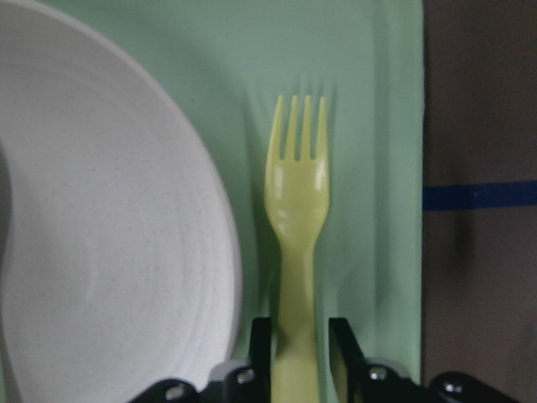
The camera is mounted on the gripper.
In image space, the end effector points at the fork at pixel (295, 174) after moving up.
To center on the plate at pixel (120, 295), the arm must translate left.
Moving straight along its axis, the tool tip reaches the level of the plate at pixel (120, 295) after 0.5 cm.
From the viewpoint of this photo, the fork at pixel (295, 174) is 15.8 cm away.
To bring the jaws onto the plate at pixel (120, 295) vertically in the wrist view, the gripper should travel 1.8 cm up.
